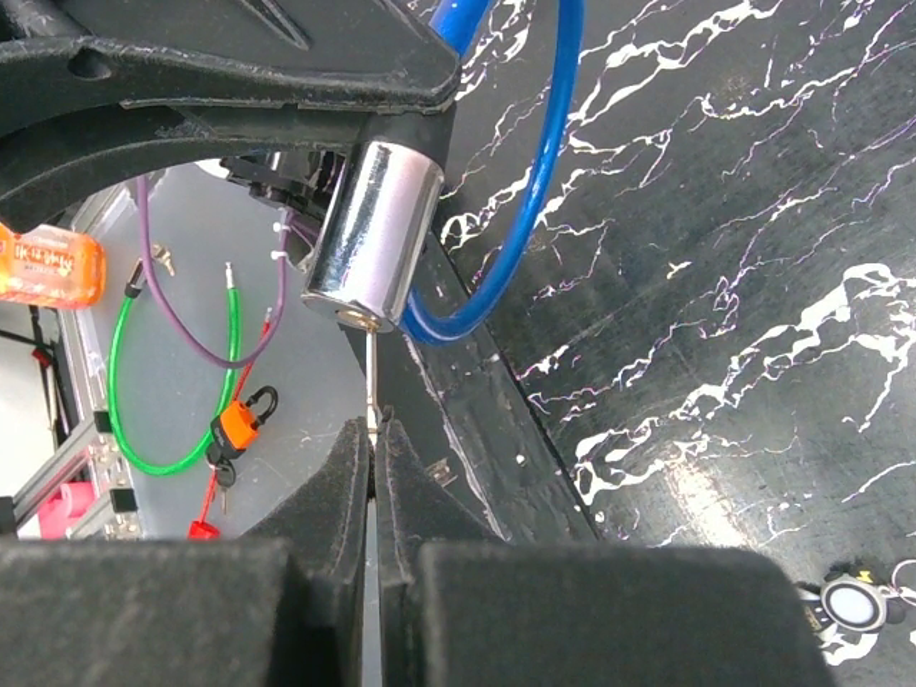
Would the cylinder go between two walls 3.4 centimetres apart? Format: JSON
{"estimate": true}

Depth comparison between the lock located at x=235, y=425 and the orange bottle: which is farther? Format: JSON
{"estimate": "orange bottle"}

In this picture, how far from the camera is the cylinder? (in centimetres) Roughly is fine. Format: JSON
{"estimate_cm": 14}

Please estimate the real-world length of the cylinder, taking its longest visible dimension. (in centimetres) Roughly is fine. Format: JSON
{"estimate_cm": 4}

